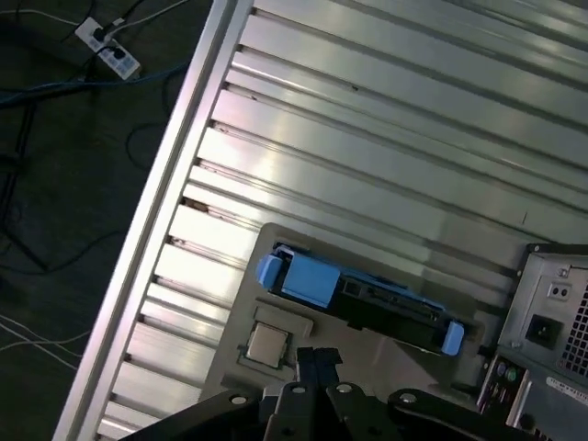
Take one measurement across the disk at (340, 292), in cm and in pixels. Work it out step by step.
Real span ~ 11.2 cm
Opposite edges: (260, 262), (463, 338)
Apparent span = sqrt((463 - 260)**2 + (338 - 262)**2) = 217 px
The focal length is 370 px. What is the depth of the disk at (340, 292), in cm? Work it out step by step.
Depth = focal length * real span / apparent span = 370 * 11.2 / 217 = 19.1 cm
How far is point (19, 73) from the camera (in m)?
1.17
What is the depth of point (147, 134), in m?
1.19
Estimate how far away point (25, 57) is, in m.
1.17
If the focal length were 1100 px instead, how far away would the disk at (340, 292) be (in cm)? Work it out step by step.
Depth = focal length * real span / apparent span = 1100 * 11.2 / 217 = 56.8 cm
